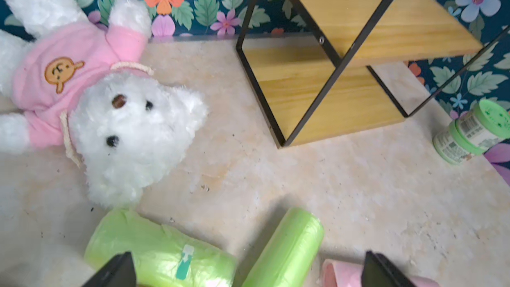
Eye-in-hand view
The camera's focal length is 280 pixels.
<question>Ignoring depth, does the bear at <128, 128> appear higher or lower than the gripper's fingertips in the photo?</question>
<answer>higher</answer>
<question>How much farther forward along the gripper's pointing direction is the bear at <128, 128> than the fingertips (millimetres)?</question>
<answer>171</answer>
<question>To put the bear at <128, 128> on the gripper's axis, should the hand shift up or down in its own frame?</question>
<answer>down</answer>
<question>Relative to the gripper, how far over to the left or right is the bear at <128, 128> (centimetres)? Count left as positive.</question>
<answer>12.2</answer>
